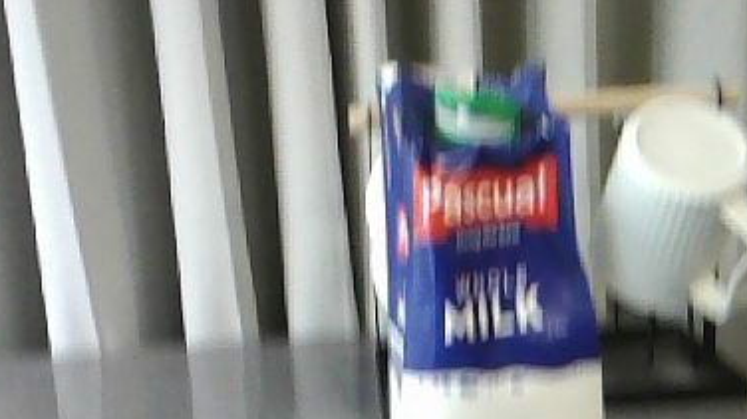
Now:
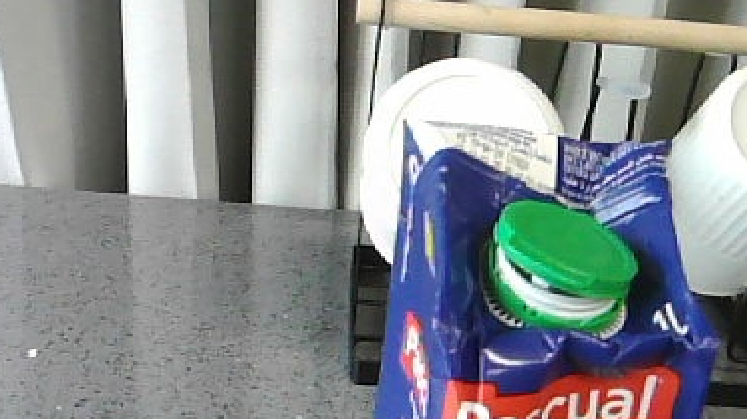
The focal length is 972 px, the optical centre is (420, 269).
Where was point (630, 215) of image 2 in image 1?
[520, 101]
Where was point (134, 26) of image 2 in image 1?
[181, 202]
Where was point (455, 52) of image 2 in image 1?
hidden
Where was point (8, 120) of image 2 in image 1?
[85, 293]
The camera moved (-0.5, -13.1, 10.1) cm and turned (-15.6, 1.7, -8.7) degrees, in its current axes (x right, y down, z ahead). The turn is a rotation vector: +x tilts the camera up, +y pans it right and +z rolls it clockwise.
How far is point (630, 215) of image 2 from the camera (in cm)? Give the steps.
Same point in image 1: (520, 101)
Lens distortion: small
Corrected for the turn = (520, 101) rotated by (15.6, -1.7, 8.7) degrees = (546, -173)
Shift in y = -173 - 215 = -388 px
Pixels from centre = -173 - 269 = -442 px
Depth = (focal length × move down - pixels from centre × move ahead) / shift = (972 × (-13.1) - (-442) × 10.1) / (-388) = (-12733.2 - (-4464.2)) / (-388) = -8269 / (-388) = 21.3 cm
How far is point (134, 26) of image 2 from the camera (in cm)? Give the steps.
Same point in image 1: (181, 202)
Lens distortion: small
Corrected for the turn = (181, 202) rotated by (15.6, -1.7, 8.7) degrees = (169, -118)
Shift in y = -118 - 26 = -144 px
Pixels from centre = -118 - 269 = -387 px
Depth = (focal length × move down - pixels from centre × move ahead) / shift = (972 × (-13.1) - (-387) × 10.1) / (-144) = (-12733.2 - (-3908.7)) / (-144) = -8824.5 / (-144) = 61.3 cm
